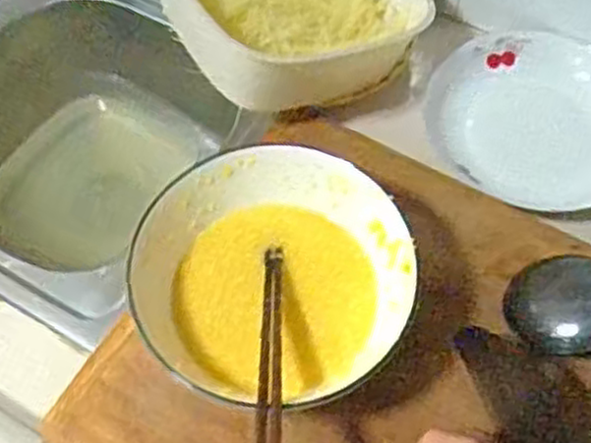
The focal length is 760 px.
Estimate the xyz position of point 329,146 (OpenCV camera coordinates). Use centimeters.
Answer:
(2.9, -6.4, 64.7)

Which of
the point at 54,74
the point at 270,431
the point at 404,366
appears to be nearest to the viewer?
the point at 270,431

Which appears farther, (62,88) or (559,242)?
(62,88)

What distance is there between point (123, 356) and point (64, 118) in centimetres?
37.8

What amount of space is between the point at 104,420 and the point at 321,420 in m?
0.16

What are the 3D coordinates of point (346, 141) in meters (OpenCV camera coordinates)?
(0.044, -0.068, 0.648)

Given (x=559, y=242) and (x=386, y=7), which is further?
(x=386, y=7)

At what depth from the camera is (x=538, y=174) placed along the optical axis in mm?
627

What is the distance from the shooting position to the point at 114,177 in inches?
34.45

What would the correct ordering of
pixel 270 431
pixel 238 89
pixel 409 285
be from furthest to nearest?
pixel 238 89, pixel 409 285, pixel 270 431

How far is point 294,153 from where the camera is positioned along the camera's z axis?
21.60 inches

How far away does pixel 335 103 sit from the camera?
0.68 metres

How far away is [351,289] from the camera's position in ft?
1.81

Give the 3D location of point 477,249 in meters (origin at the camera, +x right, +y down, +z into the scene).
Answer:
(0.142, 0.022, 0.590)

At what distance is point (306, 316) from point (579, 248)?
0.22 m

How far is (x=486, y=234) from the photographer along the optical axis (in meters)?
0.60

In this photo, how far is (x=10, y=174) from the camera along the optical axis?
815mm

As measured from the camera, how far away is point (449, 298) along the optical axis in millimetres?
571

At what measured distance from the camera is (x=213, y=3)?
0.61 metres

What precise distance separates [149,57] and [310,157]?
397mm

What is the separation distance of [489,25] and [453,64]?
68mm

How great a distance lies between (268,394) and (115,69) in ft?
1.72
